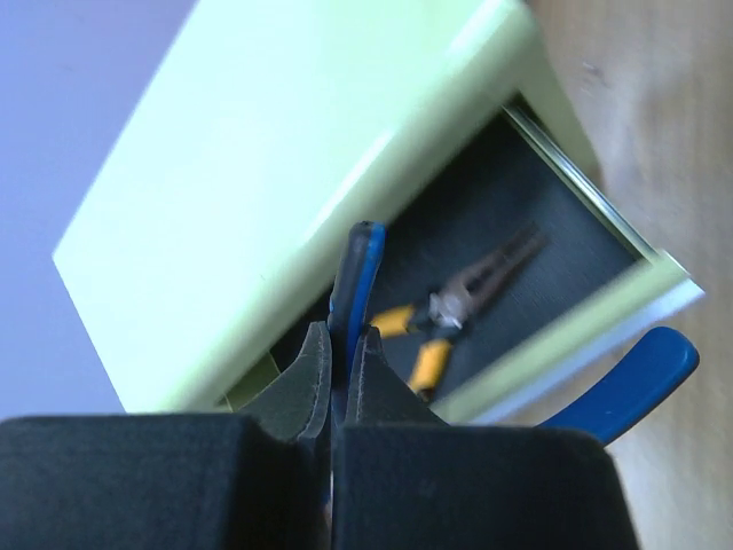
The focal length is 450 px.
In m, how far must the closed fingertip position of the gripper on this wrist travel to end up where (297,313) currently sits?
0.082

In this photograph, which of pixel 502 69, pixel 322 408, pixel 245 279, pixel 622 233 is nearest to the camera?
pixel 322 408

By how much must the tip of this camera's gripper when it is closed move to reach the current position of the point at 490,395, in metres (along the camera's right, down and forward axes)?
(0.057, 0.030, 0.038)

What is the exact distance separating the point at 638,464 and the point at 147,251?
31.2 cm

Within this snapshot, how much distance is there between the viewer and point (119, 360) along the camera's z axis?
25.3 centimetres

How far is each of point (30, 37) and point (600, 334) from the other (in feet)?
1.525

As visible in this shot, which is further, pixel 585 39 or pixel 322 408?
pixel 585 39

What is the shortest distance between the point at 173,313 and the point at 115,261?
0.058 metres

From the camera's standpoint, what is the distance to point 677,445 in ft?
0.851

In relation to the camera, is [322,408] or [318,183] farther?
[318,183]

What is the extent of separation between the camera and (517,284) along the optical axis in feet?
0.782

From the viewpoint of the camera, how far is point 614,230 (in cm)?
19.8

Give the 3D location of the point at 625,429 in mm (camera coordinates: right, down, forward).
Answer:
(80, 46, 139)

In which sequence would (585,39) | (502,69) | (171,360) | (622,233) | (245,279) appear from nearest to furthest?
(502,69) → (622,233) → (245,279) → (171,360) → (585,39)

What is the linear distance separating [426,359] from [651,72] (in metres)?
0.231

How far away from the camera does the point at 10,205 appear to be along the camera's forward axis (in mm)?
355

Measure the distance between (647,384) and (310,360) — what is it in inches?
4.10

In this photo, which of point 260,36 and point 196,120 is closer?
point 260,36

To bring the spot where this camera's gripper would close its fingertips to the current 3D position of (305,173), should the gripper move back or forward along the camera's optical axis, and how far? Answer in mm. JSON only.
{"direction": "forward", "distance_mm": 40}

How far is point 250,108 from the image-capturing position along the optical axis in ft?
0.668

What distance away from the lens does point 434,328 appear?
0.834 feet

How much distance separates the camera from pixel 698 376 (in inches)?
10.10

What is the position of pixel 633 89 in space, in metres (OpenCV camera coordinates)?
(0.171, -0.123, 0.287)

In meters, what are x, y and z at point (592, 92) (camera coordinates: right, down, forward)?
(0.151, -0.127, 0.300)

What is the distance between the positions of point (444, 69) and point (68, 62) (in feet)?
1.254

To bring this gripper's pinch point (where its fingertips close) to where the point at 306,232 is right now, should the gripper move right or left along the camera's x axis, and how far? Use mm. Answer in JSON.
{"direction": "left", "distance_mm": 20}

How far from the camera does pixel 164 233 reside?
234mm
